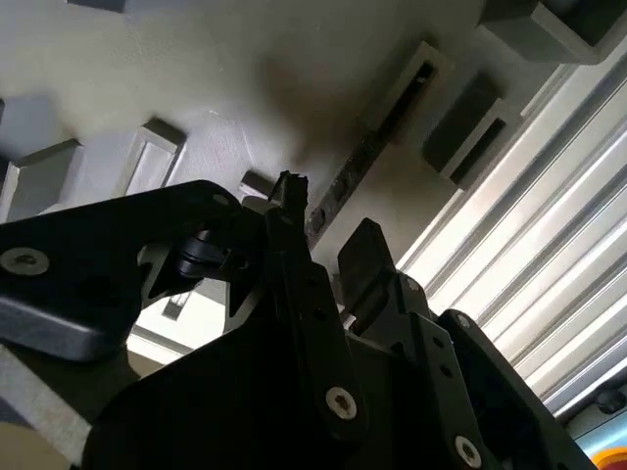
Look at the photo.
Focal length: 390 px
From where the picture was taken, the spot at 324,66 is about 6.3 in away.
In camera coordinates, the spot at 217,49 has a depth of 6.1 in.
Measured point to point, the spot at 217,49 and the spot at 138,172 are 2.5 in apart.
